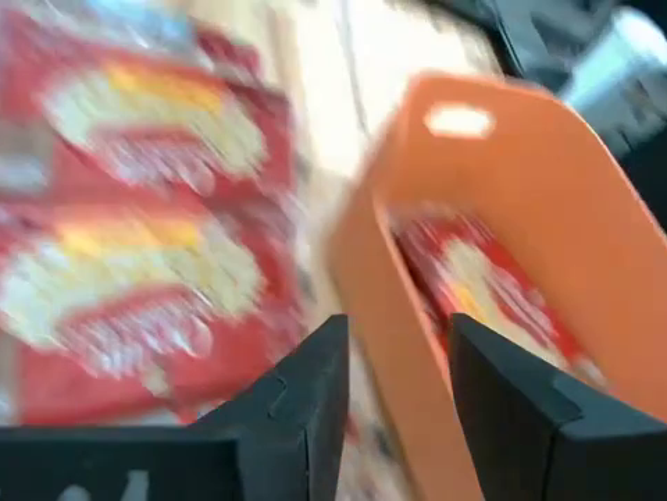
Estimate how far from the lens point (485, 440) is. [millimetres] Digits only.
80
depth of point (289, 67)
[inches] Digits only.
15.0
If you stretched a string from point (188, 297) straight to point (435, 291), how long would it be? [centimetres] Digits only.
14.2
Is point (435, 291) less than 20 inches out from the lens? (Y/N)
Y.
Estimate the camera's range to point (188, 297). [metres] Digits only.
0.242
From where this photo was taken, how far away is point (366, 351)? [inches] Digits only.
10.3
